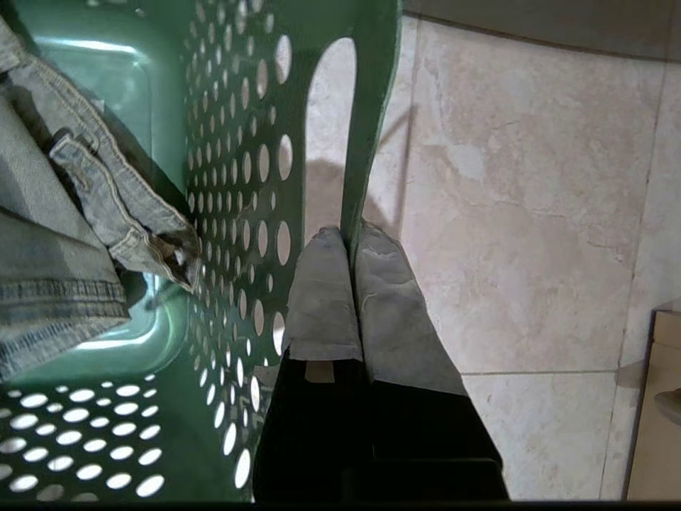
**Question:** Do you think pixel (567,217) or pixel (595,30) is closer to the camera?
**Answer:** I'd say pixel (595,30).

**Question:** Where along the depth axis is pixel (626,195), counting from the camera?
**Answer:** 59.1 centimeters.

**Question:** Can you tell how far pixel (515,465) is from the camera?
**Answer:** The depth is 59.9 centimeters.

**Question:** Please compute the straight-line distance between pixel (515,465) and pixel (567,217).
**Answer:** Estimated: 31.8 centimeters.

**Question:** Give the depth of pixel (582,224) relative to the camera.
**Answer:** About 57.5 centimeters.

**Question:** I wonder if pixel (314,191) is further away from the camera than pixel (637,465). Write 1 for yes and 0 for no.
**Answer:** 0

**Question:** Distance, pixel (582,224) to pixel (314,191)?
**Answer:** About 33.6 centimeters.

